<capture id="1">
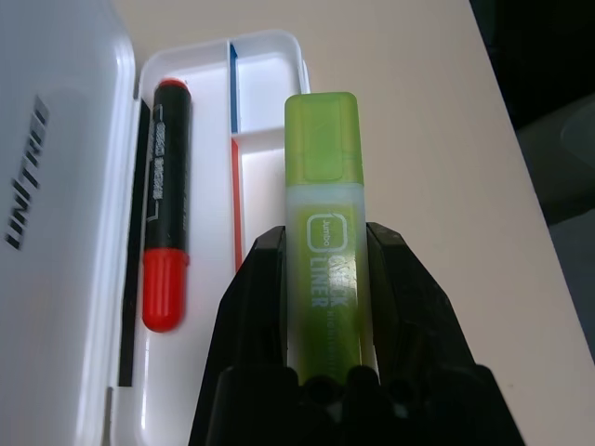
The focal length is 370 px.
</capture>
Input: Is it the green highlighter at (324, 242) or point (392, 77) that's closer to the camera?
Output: green highlighter at (324, 242)
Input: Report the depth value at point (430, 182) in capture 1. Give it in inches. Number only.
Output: 6.6
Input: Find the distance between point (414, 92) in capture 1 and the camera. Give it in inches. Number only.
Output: 7.4
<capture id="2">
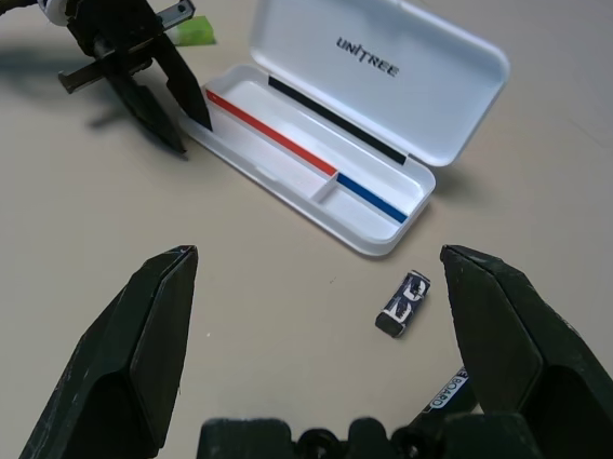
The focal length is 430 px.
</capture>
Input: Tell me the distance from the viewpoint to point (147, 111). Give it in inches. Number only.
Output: 11.7
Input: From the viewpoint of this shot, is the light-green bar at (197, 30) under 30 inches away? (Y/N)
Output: Y
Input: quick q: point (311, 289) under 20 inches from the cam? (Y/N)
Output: Y
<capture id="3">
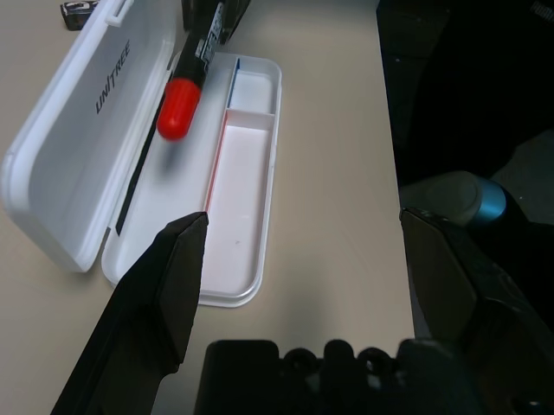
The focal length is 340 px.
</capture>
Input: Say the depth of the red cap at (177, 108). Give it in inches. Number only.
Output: 7.4
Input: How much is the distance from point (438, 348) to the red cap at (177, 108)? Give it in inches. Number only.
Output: 6.8
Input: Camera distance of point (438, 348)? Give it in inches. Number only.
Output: 2.5
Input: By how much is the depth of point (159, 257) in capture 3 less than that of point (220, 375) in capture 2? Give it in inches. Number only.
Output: 5.1
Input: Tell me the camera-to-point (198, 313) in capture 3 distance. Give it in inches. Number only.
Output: 7.2
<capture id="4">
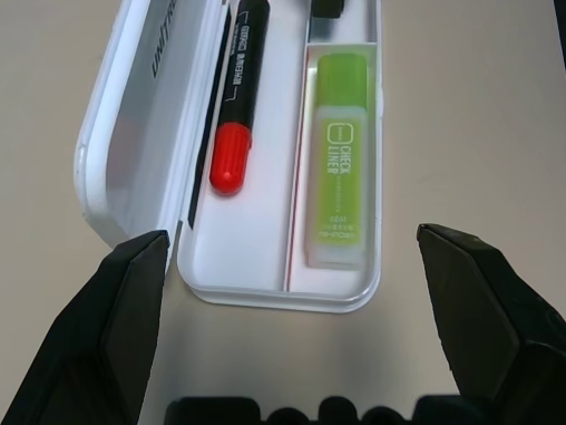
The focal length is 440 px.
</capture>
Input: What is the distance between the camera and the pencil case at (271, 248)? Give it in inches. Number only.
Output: 7.8
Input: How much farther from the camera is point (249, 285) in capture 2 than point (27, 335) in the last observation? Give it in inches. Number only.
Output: 2.7
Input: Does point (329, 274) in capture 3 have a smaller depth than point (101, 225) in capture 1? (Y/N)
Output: N
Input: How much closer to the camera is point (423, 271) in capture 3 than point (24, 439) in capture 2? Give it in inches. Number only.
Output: 3.1
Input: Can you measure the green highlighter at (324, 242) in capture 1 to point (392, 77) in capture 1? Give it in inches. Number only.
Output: 5.1
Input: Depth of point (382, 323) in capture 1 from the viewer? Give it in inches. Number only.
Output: 3.5
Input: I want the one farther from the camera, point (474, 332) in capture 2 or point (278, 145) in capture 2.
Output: point (278, 145) in capture 2
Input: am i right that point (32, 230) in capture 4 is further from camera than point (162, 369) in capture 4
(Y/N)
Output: Y
